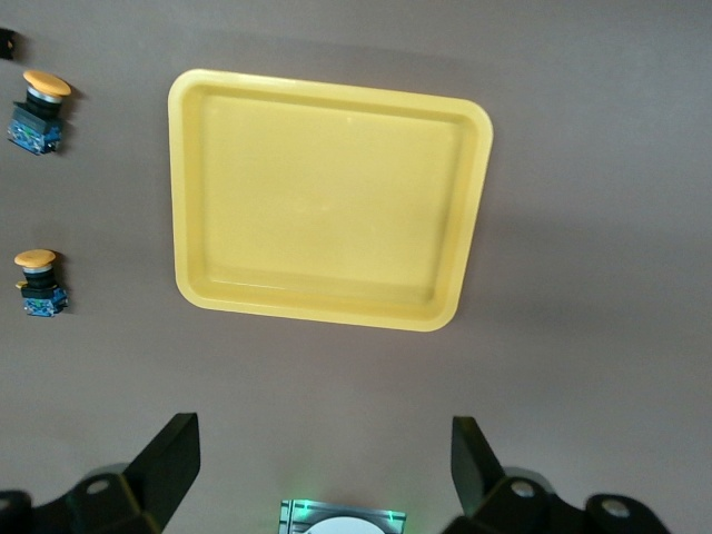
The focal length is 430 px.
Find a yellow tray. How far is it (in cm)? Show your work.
Position in the image: (323, 310)
Edges: (171, 185), (475, 219)
Apparent span = √((475 − 171)² + (219 − 185)²) = 306 px
Physical span ≈ 33.5 cm
Depth = focal length × physical span / apparent span = 430 × 33.5 / 306 = 47.1 cm
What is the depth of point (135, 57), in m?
0.45
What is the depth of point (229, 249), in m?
0.52
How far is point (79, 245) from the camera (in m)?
0.52
